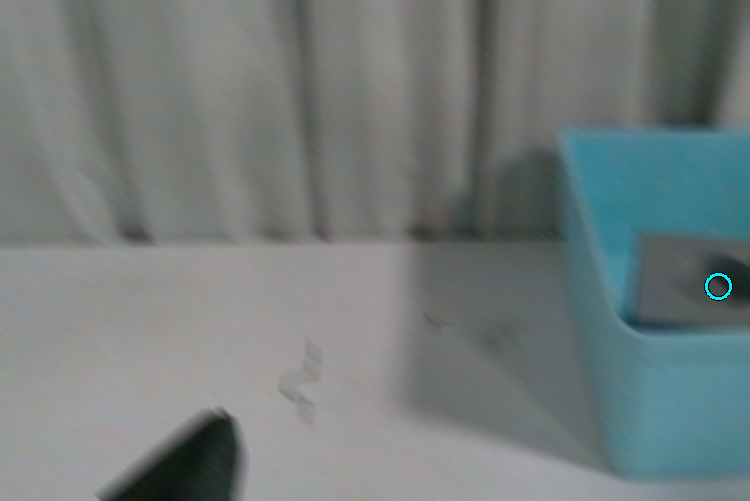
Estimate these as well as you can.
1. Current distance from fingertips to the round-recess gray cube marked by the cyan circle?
38.5 cm
